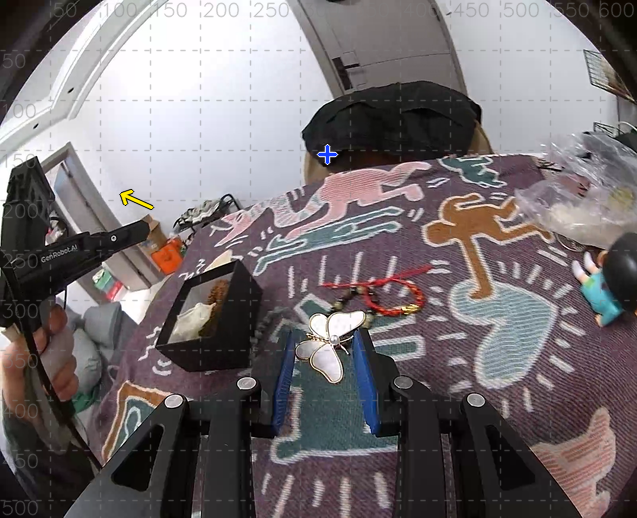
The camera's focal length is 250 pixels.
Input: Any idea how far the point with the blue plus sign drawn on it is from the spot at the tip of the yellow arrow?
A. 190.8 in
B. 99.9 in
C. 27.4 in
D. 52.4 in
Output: B. 99.9 in
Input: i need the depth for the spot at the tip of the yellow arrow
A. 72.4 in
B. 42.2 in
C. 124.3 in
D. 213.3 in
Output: A. 72.4 in
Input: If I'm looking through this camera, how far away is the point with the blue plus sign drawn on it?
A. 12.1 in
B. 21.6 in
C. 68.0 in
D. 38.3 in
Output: B. 21.6 in
